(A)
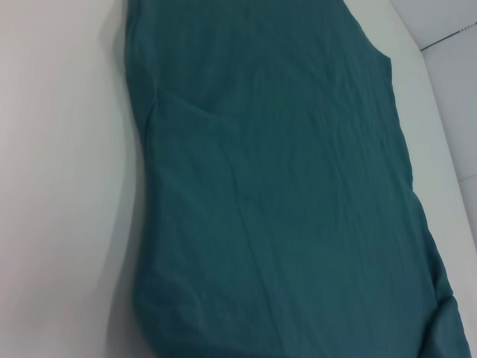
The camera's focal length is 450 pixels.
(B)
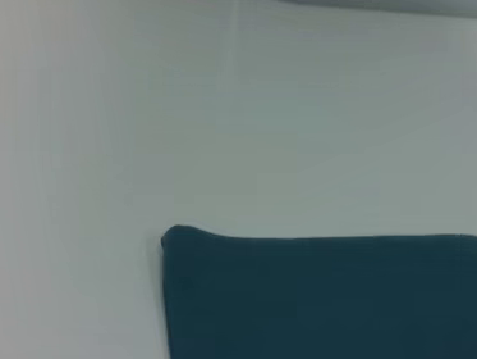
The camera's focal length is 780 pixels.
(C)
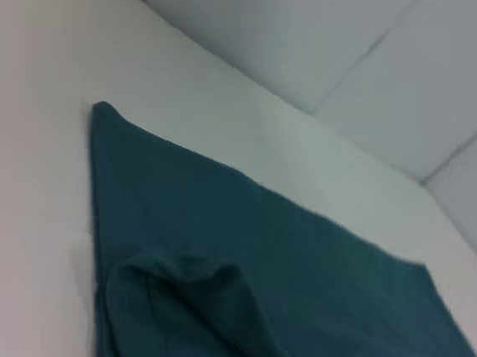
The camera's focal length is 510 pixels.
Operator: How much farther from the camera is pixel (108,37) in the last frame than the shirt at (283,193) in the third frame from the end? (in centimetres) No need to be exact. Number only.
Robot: 28
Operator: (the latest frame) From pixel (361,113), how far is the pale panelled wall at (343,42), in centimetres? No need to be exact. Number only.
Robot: 17
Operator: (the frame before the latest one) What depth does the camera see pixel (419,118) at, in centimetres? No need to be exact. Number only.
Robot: 59
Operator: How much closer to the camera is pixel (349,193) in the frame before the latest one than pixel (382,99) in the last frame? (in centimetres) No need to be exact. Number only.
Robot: 54
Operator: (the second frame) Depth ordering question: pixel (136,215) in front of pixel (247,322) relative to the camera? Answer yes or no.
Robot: no
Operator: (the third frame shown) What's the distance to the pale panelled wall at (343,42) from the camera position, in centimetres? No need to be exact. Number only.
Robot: 93
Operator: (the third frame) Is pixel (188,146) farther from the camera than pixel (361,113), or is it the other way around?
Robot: pixel (361,113)
